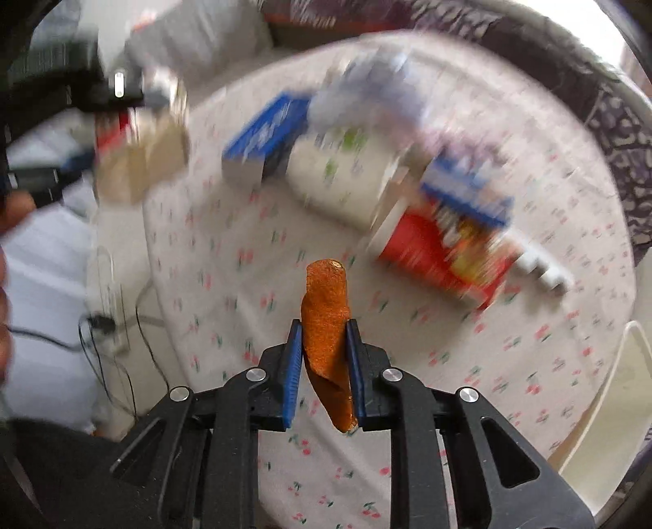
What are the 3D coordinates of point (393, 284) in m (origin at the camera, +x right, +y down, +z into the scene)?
(0.049, 0.013, 0.180)

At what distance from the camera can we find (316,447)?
0.486ft

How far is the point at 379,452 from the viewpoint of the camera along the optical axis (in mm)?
139

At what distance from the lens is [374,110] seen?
14.8cm

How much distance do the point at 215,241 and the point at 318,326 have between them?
161 millimetres

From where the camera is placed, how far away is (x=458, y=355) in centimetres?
15.4

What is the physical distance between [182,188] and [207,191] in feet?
0.153

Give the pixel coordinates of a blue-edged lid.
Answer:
(465, 191)

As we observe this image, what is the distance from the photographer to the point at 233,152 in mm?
209

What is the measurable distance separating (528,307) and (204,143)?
1.326 feet

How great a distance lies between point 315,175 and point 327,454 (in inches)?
8.25

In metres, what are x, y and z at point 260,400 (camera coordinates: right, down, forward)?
(-0.020, 0.041, 0.068)

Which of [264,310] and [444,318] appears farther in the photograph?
[264,310]

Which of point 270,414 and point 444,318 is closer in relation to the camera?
point 270,414

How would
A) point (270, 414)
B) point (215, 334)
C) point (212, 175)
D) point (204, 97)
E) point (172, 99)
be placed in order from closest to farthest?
point (270, 414), point (172, 99), point (215, 334), point (212, 175), point (204, 97)

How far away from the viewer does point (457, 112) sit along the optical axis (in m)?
0.225

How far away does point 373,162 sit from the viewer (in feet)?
0.544

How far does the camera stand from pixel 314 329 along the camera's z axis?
107mm
